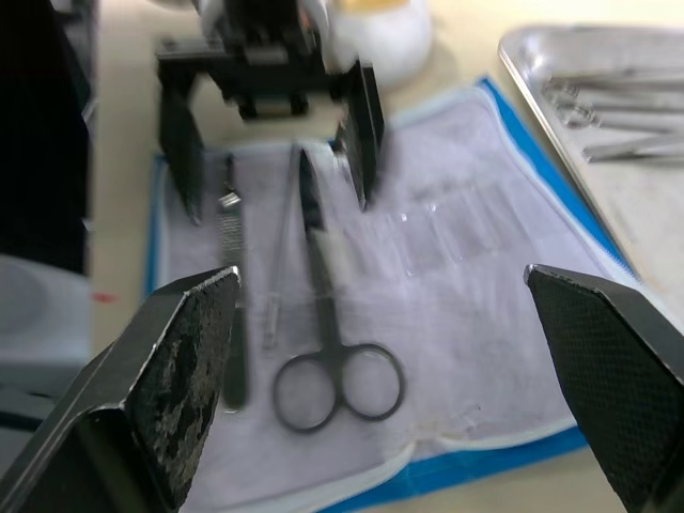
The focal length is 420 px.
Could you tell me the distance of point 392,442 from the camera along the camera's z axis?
132 mm

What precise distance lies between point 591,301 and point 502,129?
0.17 meters

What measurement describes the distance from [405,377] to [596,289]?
82mm

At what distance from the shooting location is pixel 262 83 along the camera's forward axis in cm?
21.4

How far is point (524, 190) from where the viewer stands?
19.5 centimetres

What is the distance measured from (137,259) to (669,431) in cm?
17.6

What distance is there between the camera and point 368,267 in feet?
0.56

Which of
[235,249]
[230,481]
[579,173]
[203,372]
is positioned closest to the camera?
[203,372]

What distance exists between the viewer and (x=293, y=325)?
0.15 m

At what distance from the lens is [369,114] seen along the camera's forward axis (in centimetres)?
20.3

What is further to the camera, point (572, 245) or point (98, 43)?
point (98, 43)

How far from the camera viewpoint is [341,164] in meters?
0.20

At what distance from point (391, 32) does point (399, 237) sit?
0.460ft

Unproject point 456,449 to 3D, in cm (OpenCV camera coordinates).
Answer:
(3.7, 6.4, 13.4)

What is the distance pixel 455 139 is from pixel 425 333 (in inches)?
4.37

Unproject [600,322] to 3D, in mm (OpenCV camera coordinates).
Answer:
(45, 12, 72)

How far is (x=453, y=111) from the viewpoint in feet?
0.75

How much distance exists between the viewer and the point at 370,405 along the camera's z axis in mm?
139

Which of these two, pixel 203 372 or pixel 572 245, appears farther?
pixel 572 245

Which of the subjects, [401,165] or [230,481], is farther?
[401,165]

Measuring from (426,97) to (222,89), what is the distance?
0.12 metres

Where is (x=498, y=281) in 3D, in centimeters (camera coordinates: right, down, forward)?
(6.3, 1.2, 16.6)

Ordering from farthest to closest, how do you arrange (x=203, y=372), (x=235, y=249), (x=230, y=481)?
(x=235, y=249), (x=230, y=481), (x=203, y=372)
